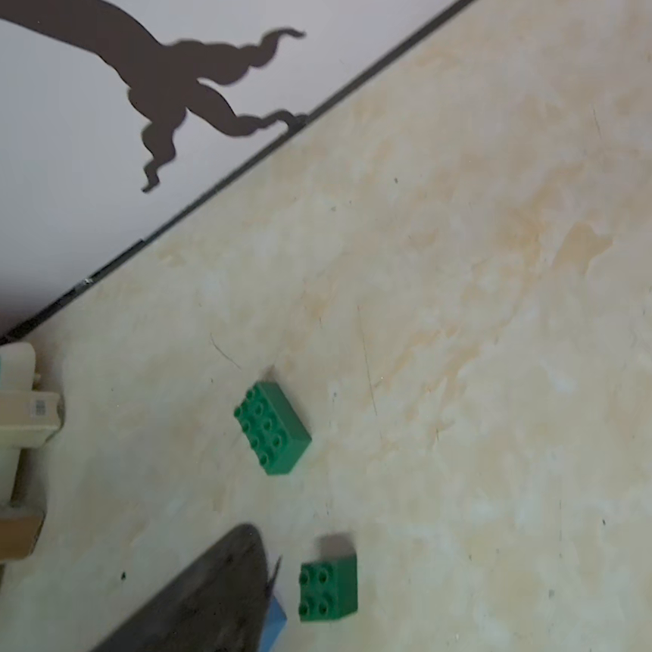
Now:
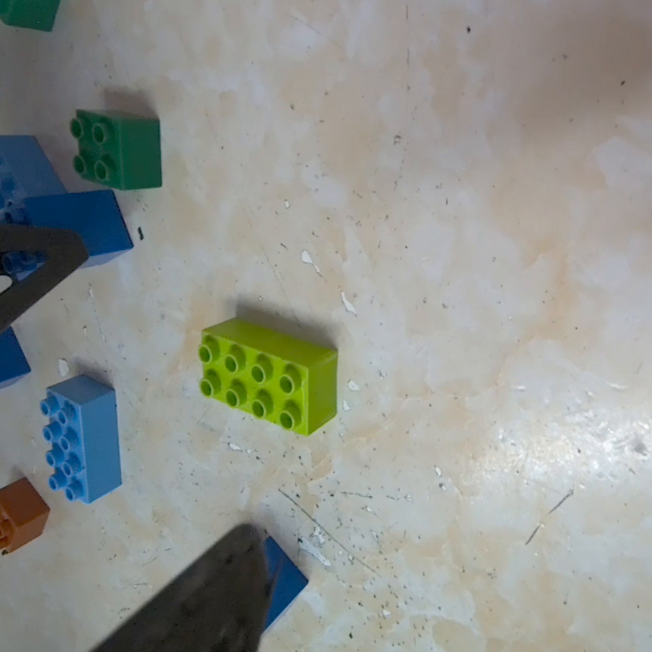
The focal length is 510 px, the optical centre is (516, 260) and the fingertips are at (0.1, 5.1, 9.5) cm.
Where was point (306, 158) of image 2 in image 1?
[477, 599]
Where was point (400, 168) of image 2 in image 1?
[553, 618]
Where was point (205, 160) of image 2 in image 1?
[393, 589]
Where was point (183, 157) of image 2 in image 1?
[375, 584]
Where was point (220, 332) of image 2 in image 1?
out of view
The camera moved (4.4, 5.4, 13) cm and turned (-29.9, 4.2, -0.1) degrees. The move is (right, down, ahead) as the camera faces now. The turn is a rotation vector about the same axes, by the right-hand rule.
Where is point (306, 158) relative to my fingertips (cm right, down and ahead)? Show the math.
Match in image 1: (477, 599)
Lens distortion: small
With the camera's turn undone = (477, 599) rotated by (29.9, -4.2, 0.1) degrees = (448, 294)
Disparity in x = 448 - 306 = 142 px
Pixels from centre = 448 - 516 = -68 px
Depth = (focal length · move right - pixels from centre · move ahead) / disparity = (510 · 4.4 - (-68) · 13) / 142 = (2244 - (-884)) / 142 = 3128 / 142 = 22.0 cm
Right of the camera ≈ -9.1 cm
Down from the camera ≈ -4.1 cm
Offset = (right, down, depth) - fingertips = (-9.1, -4.1, 22.0) - (0.1, 5.1, 9.5) = (-9.2, -9.2, 12.5) cm
Is that point where the fingertips would close? no
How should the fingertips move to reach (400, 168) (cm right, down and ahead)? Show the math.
Match in image 1: (553, 618)
Lens distortion: small, but non-square pixels can throw off triangulation
Depth ≈ 20.6 cm
Right of the camera ≈ -4.7 cm
Down from the camera ≈ -3.5 cm
Offset = (right, down, depth) - fingertips = (-4.7, -3.5, 20.6) - (0.1, 5.1, 9.5) = (-4.8, -8.6, 11.1) cm
Is that point where the fingertips would close? no
